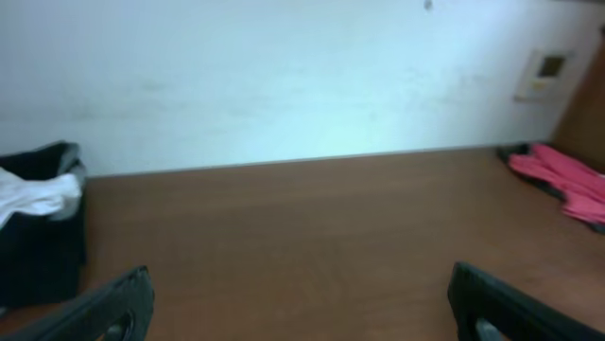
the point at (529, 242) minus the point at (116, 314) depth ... 437 mm
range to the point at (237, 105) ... 600 mm
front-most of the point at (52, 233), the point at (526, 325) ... the point at (526, 325)
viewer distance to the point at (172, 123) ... 579 mm
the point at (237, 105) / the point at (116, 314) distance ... 554 mm
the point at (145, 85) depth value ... 533 mm
